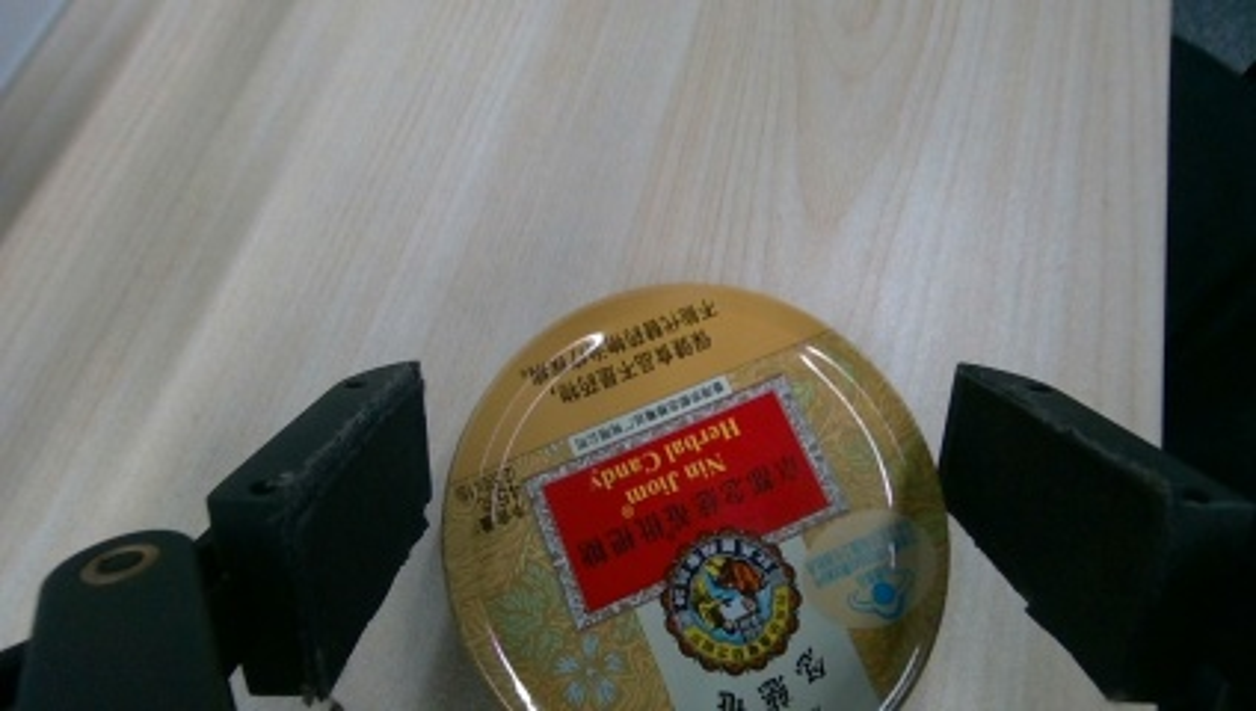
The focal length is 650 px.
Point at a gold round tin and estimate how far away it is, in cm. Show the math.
Pixel: (694, 513)
Opposite edges: (448, 497), (940, 497)
Span in pixels = 940 − 448 = 492 px
Physical span ≈ 6.8 cm
Depth = focal length × physical span / span in pixels = 650 × 6.8 / 492 = 9.0 cm
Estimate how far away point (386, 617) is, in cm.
10.6
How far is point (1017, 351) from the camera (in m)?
0.123
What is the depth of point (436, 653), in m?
0.105
